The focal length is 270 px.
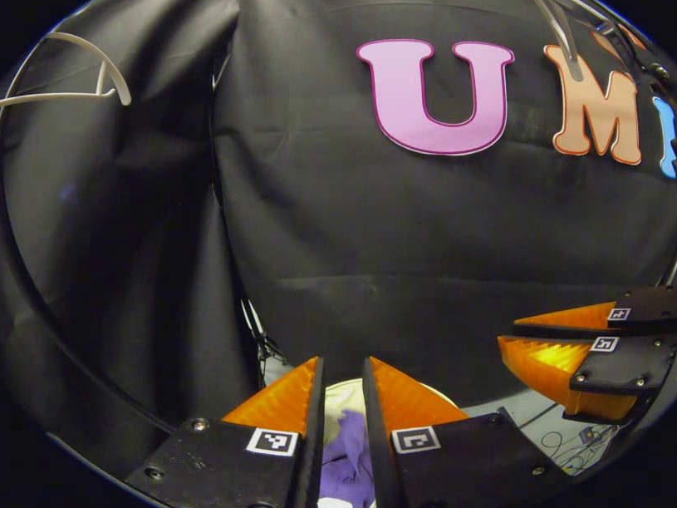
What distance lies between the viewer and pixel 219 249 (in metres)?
0.544

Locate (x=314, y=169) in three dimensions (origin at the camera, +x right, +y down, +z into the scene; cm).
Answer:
(-4.6, -18.0, 47.4)

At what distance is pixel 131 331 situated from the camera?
1.056 ft

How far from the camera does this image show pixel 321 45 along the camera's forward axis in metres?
0.375

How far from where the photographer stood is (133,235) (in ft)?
1.064

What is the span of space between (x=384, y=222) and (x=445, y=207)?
123 millimetres

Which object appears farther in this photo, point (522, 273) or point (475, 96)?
point (522, 273)

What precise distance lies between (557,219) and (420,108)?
1.239 feet

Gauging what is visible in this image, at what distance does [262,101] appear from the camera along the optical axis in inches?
17.07

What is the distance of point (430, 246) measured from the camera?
50.2 cm

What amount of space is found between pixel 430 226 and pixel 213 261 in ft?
1.500

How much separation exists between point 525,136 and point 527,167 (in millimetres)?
69

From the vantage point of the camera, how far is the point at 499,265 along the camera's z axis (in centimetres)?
49.1

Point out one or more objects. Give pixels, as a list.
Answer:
- pale laundry hamper [342, 390]
- purple clothes [346, 462]
- white hanger [60, 80]

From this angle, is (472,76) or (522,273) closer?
(472,76)

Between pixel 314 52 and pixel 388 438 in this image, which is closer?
pixel 388 438

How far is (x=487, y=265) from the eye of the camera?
1.630 feet

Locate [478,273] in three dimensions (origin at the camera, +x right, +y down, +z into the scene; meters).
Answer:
(0.295, 0.049, 0.507)
